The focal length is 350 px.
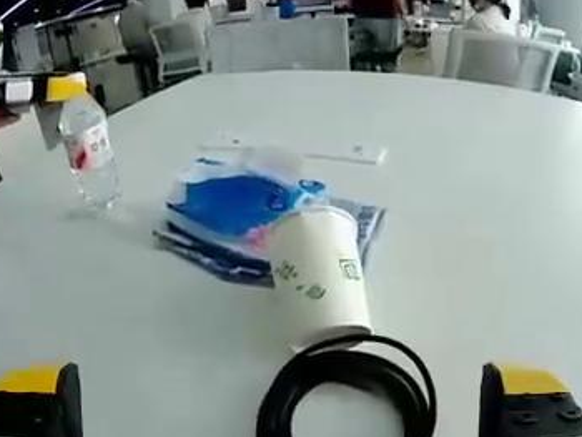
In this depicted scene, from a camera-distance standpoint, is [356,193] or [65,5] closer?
[356,193]

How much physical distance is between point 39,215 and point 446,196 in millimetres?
569

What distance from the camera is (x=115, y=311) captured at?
277 millimetres

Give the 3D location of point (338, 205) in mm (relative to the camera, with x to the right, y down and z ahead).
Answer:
(49, -14, 361)

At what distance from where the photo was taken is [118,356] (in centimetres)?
23.7

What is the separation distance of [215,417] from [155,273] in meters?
0.165

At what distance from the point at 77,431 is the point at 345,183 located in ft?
1.287

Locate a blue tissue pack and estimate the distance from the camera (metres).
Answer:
(240,205), 0.316 metres

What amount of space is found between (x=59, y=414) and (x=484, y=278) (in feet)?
1.022

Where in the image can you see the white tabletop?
(576, 223)

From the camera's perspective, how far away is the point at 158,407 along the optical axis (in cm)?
20.2

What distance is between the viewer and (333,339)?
0.211 meters

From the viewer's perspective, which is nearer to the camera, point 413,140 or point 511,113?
point 413,140

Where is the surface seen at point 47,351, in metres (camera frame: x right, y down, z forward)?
(-0.209, 0.118, 0.235)

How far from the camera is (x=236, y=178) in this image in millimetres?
317

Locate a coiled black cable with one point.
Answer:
(350,419)

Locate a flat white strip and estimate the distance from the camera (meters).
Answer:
[351, 155], 0.494 meters

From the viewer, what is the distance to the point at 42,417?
0.061 metres

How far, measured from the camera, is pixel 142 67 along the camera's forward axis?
3.210m

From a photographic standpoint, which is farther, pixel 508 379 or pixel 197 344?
pixel 197 344

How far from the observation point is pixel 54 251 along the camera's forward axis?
1.173 ft
